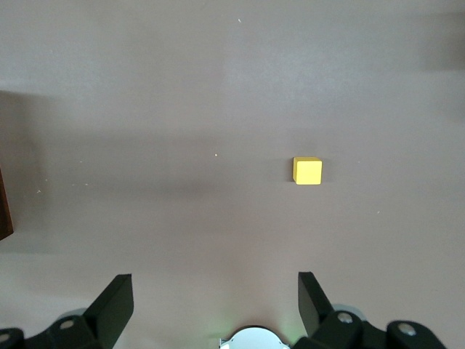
fingertip aim correction toward the yellow block - right 163 millimeters, then up 29 millimeters
end effector advance needed to reach the yellow block - 408 millimeters
